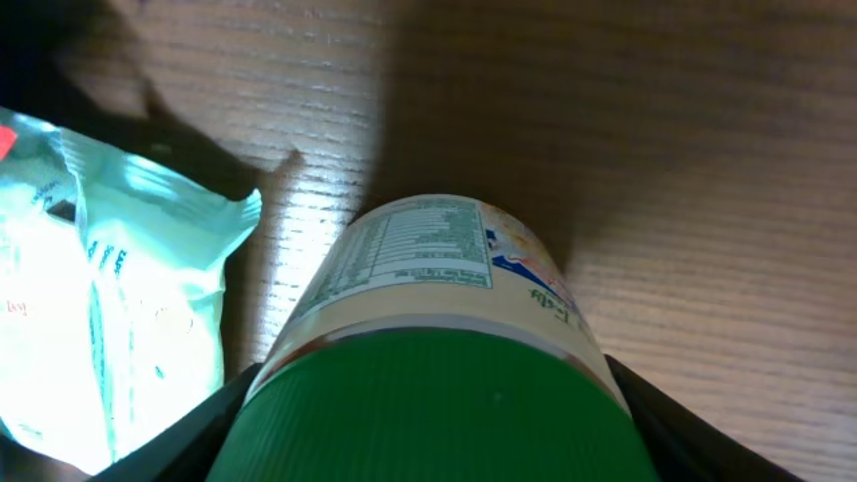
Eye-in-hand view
Q1. Looking through the wrist camera, on which side of the gripper would you find the package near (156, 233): right or left?
(A) right
(B) left
A1. (B) left

Q2. Which way should the gripper drift, right or left, to bump into the package?
(A) left
(B) right
A2. (A) left

Q3. Would the package need a longer hook than the ribbed green lid to pull it in to the camera?
(A) yes
(B) no
A3. (A) yes

